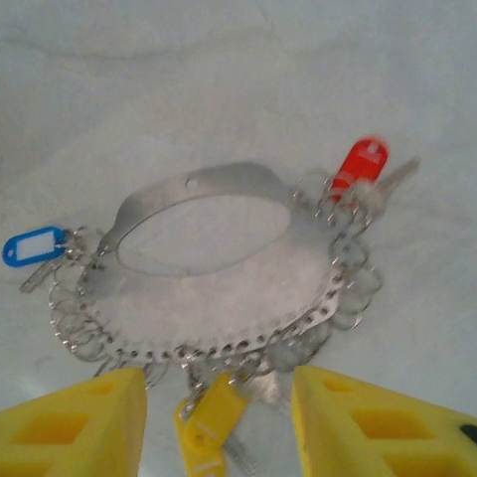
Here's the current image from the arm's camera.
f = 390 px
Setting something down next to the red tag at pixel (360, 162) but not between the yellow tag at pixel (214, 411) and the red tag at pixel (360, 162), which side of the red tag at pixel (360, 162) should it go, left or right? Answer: right
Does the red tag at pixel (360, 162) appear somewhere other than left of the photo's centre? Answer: yes
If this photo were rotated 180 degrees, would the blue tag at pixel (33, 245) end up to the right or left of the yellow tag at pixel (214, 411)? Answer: right
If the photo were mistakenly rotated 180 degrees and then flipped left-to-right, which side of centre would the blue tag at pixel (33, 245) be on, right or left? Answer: left
